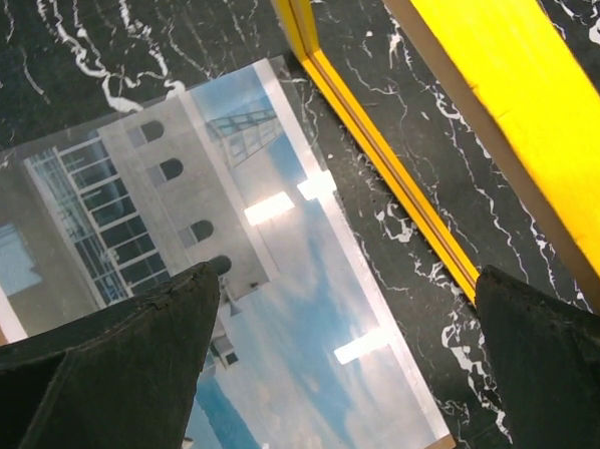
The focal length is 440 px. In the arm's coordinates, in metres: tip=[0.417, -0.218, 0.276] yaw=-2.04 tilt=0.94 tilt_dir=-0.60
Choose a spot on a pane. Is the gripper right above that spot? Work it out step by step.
Pane: at (98, 171)
Where the gripper would land: (299, 254)
Offset right in the image: about -0.173 m
Offset up in the image: about 0.071 m
Image right, in the arm's axes = (cos(yaw), sin(yaw)) = (cos(-2.04), sin(-2.04)) = (-0.452, -0.892)
Image up, in the arm's axes = (-sin(yaw), cos(yaw)) = (0.892, -0.452)
Move = offset right * image right + offset up * image up = -0.173 * (-0.452, -0.892) + 0.071 * (0.892, -0.452) = (0.142, 0.122) m
Goal = tip + move = (0.417, -0.218) + (0.142, 0.122) = (0.559, -0.096) m
Length of the move = sqrt(0.142^2 + 0.122^2) = 0.187 m
Lined up (within 0.02 m)? 0.187 >= 0.02, so no
